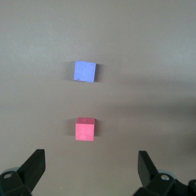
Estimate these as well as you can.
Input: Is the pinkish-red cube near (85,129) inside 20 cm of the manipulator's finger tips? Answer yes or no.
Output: no
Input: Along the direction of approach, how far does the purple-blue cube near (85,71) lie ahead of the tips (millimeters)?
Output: 324 mm
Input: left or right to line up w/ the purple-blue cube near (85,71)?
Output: left
